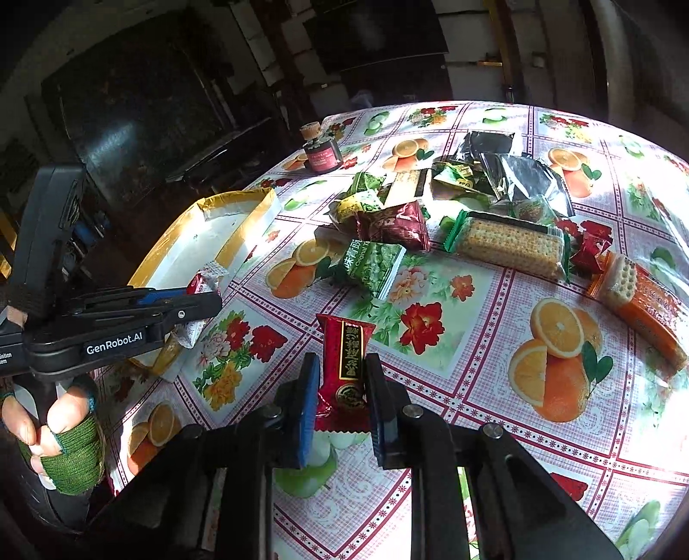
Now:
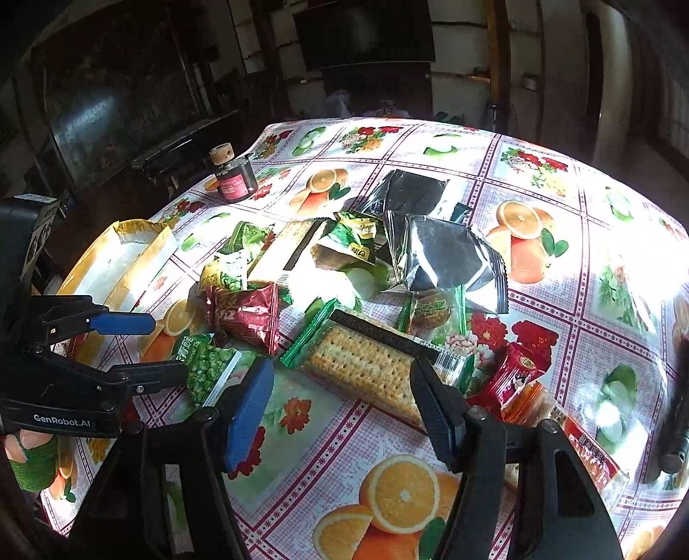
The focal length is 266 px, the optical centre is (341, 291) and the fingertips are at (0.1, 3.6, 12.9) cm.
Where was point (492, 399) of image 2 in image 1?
[588, 254]
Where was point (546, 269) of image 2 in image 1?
[591, 188]
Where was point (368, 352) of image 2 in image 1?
[505, 230]
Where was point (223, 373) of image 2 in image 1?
[394, 264]
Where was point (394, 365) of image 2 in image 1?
[524, 236]
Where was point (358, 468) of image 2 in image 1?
[523, 312]
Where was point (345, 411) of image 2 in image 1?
[499, 276]
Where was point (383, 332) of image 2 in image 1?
[509, 219]
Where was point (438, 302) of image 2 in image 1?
[534, 201]
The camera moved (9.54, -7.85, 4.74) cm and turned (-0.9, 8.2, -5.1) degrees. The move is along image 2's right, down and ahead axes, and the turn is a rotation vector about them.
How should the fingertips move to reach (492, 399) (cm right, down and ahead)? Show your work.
Same point in image 1: (588, 254)
Lens distortion: too large to triangulate
Depth ≈ 12.5 cm
Right of the camera ≈ 8.7 cm
Down from the camera ≈ 6.2 cm
Offset = (right, down, depth) - fingertips = (8.7, 6.2, 12.5) - (0.1, 3.6, 12.9) = (8.6, 2.6, -0.4) cm
Would closing now pinch that exact spot? no
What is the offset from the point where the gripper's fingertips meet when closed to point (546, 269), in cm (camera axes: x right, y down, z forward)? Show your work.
Same point in image 1: (591, 188)
Lens distortion: too large to triangulate
Depth ≈ 17.4 cm
Right of the camera ≈ 17.3 cm
Down from the camera ≈ -1.8 cm
Offset = (right, down, depth) - fingertips = (17.3, -1.8, 17.4) - (0.1, 3.6, 12.9) = (17.2, -5.4, 4.5) cm
Would closing now pinch that exact spot? no
